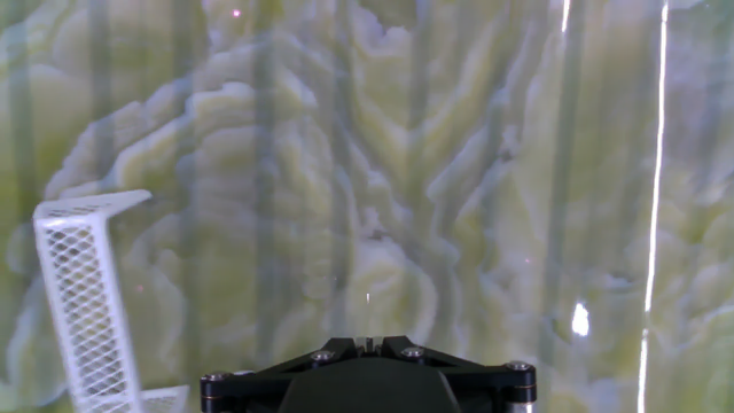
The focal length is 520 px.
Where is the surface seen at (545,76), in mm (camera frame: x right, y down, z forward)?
(93, -73, 277)

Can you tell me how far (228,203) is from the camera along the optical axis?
0.924 ft

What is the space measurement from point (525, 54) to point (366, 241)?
131mm

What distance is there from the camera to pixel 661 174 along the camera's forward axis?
11.41 inches

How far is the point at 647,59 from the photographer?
0.912ft

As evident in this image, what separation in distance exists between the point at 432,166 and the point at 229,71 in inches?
4.66

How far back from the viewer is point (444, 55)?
0.895 ft

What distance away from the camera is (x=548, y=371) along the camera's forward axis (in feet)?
1.012

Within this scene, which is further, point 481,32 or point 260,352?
point 260,352

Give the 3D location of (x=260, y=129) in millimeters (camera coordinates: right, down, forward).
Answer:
(-59, -45, 276)

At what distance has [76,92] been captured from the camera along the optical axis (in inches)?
10.51

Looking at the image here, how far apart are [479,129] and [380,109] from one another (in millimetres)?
55

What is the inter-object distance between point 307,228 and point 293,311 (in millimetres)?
49

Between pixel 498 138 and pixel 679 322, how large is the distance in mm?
156

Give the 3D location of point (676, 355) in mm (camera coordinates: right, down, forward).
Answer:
(182, 84, 310)

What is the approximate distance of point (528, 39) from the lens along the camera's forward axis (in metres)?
0.273

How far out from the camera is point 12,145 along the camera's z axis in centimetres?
26.9

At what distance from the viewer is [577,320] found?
0.304 metres

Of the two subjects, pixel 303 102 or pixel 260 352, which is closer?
pixel 303 102

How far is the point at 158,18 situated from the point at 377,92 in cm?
11.7

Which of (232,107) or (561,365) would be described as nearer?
(232,107)
